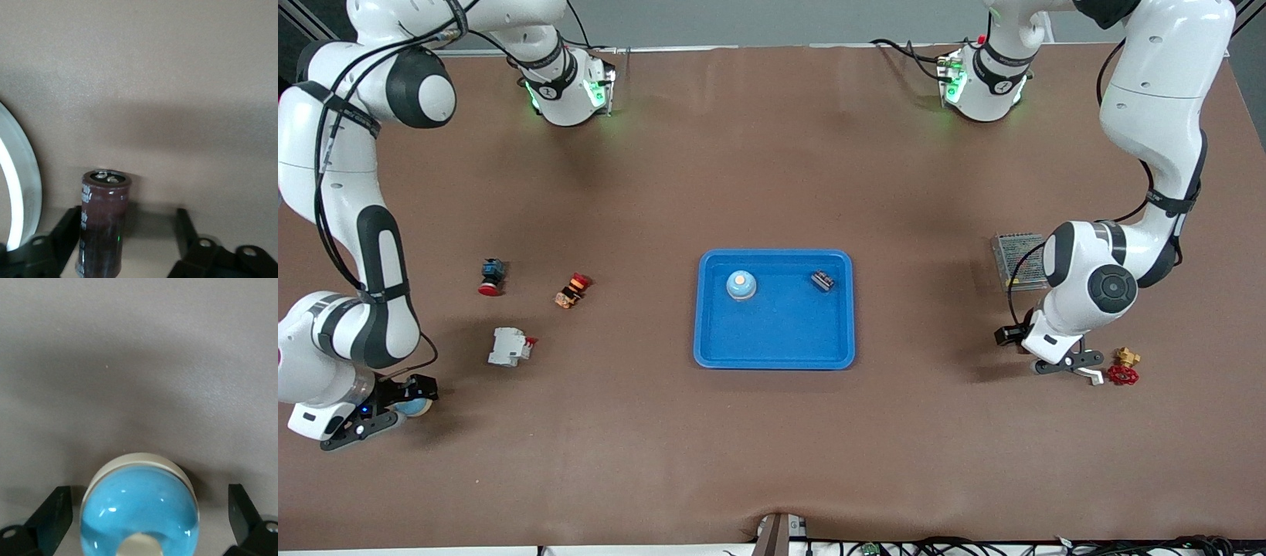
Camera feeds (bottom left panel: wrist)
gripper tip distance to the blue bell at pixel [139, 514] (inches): 2
